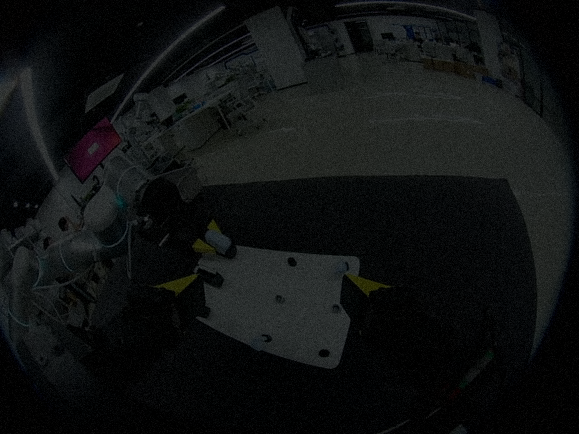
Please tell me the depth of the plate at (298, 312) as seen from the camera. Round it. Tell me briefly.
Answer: The depth of the plate at (298, 312) is 0.2 meters.
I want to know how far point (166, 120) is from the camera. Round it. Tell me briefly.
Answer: The depth of point (166, 120) is 3.4 meters.
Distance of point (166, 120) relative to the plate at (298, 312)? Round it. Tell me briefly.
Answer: The vector from the plate at (298, 312) to point (166, 120) has a length of 4.5 meters.
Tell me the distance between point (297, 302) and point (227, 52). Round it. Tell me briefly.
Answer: The distance separating point (297, 302) and point (227, 52) is roughly 6.8 meters.
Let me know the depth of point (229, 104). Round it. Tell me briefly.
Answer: The distance from the camera to point (229, 104) is 3.0 meters.
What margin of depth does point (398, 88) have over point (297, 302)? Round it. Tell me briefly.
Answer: Depth-wise, point (398, 88) exceeds point (297, 302) by 2.2 meters.
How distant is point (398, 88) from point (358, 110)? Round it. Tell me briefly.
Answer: As the crow flies, point (358, 110) to point (398, 88) is 1.4 meters.
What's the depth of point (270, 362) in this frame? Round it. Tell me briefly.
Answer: In this image, the depth of point (270, 362) is roughly 0.2 meters.
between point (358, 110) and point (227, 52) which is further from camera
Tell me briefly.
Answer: Of point (358, 110) and point (227, 52), the more remote from the camera is point (227, 52).
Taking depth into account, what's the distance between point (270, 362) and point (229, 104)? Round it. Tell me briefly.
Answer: Going straight from point (270, 362) to point (229, 104) covers 3.6 meters.
